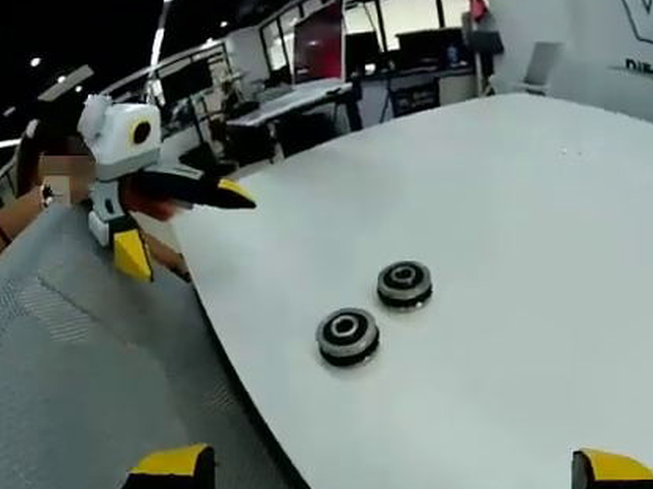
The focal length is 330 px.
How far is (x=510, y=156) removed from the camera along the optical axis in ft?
1.340

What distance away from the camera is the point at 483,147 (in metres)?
0.448

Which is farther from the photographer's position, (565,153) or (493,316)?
(565,153)

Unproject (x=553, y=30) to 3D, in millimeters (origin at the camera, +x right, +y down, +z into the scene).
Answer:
(1384, -1546, 1517)

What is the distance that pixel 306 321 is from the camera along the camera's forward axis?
0.805 ft

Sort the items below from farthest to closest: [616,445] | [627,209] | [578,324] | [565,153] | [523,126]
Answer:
[523,126] > [565,153] > [627,209] > [578,324] > [616,445]

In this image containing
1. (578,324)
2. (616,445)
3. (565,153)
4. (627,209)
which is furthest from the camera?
(565,153)

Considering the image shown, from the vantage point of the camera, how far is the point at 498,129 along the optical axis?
508mm

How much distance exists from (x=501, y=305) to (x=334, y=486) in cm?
16.4

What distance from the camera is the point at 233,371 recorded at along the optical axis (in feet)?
0.745

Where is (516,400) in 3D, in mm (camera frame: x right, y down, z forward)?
(105, 87, 149)

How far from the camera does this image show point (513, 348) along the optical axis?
0.583 ft

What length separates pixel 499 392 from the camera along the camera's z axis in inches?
6.19

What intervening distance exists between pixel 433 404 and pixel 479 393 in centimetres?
2.8

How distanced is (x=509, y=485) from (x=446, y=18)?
3613mm

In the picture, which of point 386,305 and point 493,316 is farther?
point 386,305

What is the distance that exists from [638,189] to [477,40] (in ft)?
7.578

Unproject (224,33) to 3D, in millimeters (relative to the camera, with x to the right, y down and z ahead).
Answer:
(-1700, -3207, 4168)

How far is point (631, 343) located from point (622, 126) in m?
0.664

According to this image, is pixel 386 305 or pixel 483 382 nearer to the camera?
pixel 483 382

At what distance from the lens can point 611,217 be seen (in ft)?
0.835

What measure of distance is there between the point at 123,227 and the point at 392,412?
253 mm

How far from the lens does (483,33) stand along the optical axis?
190.4 cm
